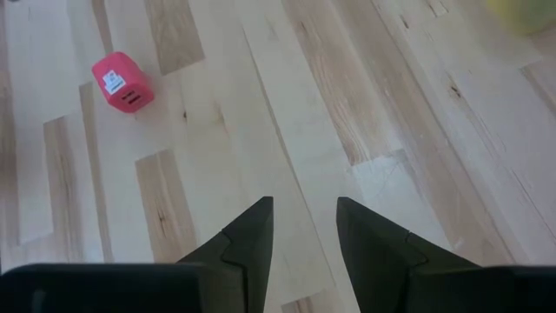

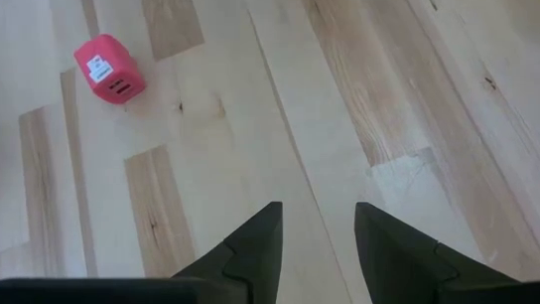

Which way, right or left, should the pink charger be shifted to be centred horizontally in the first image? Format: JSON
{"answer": "right"}

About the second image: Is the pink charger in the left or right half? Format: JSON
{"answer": "left"}

